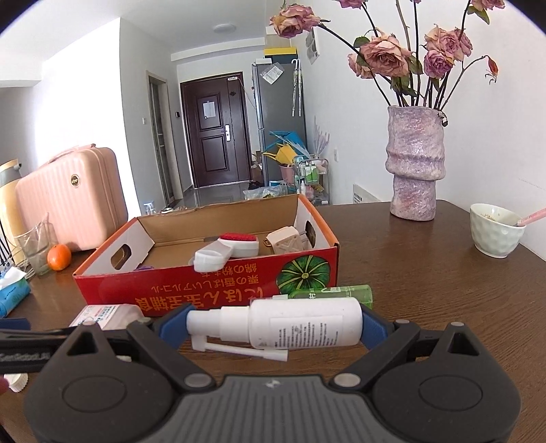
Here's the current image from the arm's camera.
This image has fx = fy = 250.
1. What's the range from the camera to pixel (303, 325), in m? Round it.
Pixel (303, 325) sits about 0.11 m away.
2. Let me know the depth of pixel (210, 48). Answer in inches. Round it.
Somewhere near 130 in.
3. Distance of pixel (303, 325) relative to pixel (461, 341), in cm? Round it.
7 cm
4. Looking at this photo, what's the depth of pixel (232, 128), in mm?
It's roughly 4258 mm from the lens.
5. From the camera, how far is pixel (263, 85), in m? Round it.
It's about 2.50 m away.
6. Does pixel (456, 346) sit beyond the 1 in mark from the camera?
Yes.
